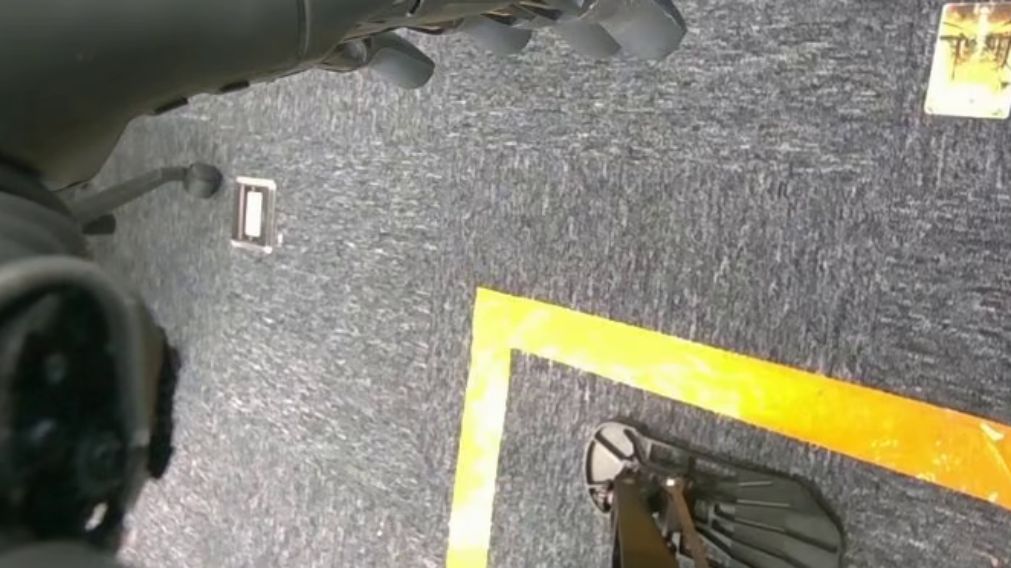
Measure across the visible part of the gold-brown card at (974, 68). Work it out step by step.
True size ≈ 8.2 cm
Edges: (966, 117), (987, 3)
Size in the image = √((987 − 966)² + (117 − 3)²) = 116 px
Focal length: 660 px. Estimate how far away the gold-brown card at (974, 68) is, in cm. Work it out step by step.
Depth = focal length × true size ÷ size in the image = 660 × 8.2 ÷ 116 = 46.7 cm
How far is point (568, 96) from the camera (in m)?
0.667
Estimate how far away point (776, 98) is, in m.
0.547
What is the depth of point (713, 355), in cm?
57.9
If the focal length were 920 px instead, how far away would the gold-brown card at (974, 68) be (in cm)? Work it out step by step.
Depth = focal length × true size ÷ size in the image = 920 × 8.2 ÷ 116 = 65.0 cm
